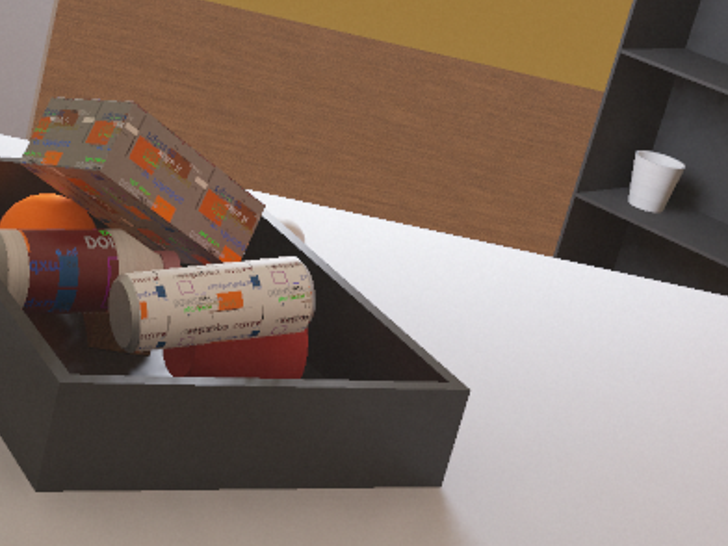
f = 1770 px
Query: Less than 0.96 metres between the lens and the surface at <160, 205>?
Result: Nope.
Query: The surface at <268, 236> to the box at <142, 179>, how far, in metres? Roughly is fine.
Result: 0.2 metres.
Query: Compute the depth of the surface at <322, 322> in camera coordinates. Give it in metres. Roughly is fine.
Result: 1.4 metres.
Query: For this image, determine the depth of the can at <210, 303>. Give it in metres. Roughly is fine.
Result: 1.2 metres.
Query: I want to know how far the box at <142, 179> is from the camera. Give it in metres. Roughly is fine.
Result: 1.2 metres.
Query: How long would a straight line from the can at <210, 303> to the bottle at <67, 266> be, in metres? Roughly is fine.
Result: 0.1 metres.
